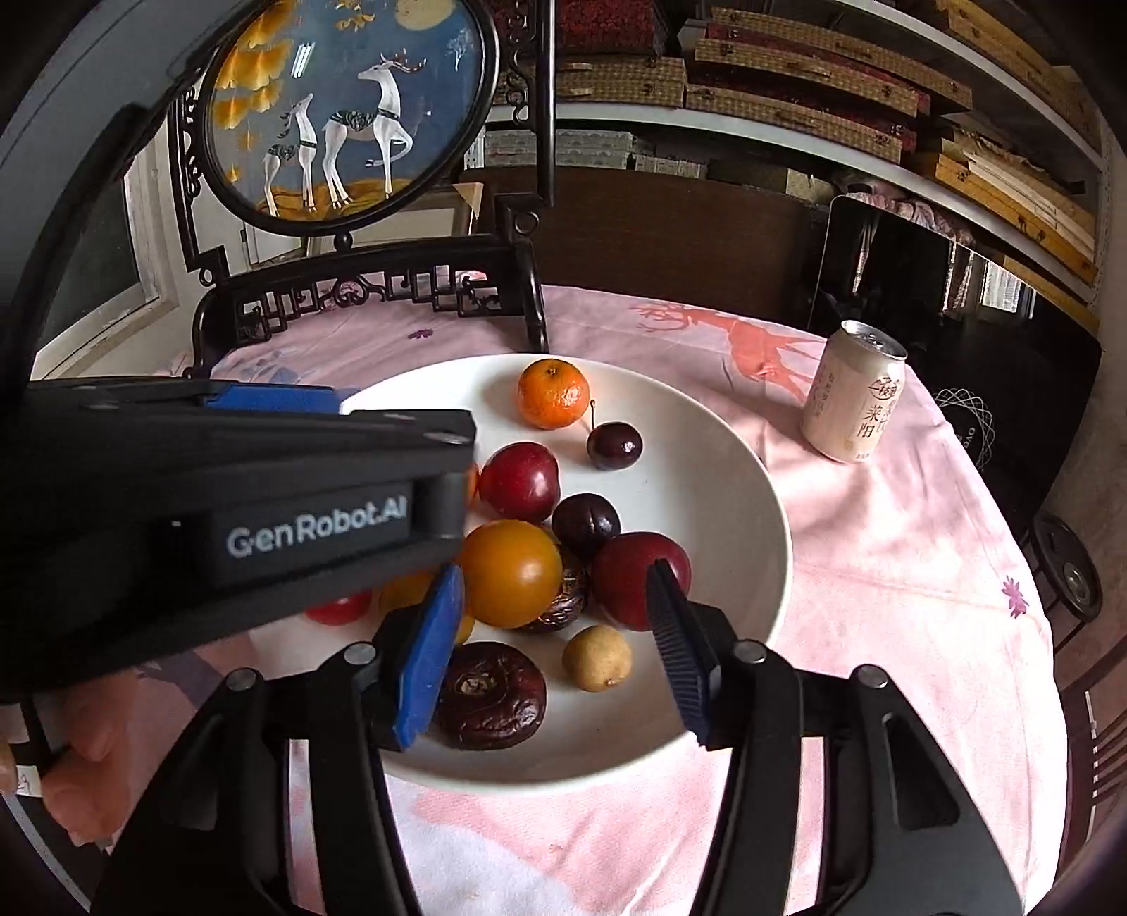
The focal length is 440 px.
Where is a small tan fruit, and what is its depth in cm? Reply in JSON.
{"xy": [597, 657], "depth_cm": 13.9}
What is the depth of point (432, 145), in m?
0.302
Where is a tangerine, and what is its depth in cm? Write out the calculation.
Location: (553, 393)
Edges: (518, 410), (585, 377)
Span in the image = √((585 − 518)² + (410 − 377)²) = 75 px
Real span ≈ 4.4 cm
Depth = focal length × real span ÷ span in the image = 440 × 4.4 ÷ 75 = 25.8 cm
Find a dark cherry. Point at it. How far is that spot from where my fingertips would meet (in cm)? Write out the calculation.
Where the fingertips would meet: pixel (561, 580), depth ≈ 12.9 cm
Dark cherry: pixel (615, 446), depth ≈ 23.0 cm
Ahead = object depth − fingertip depth = 23.0 − 12.9 = 10.1 cm
Right of the fingertips ≈ 3.0 cm
Down from the fingertips ≈ -4.4 cm
Distance = √(ahead² + right² + down²) = √(10.1² + 3.0² + (-4.4)²) = 11.4 cm
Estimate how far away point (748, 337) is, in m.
0.420
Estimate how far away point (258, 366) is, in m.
0.350
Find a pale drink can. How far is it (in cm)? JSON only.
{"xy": [853, 402], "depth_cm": 23.6}
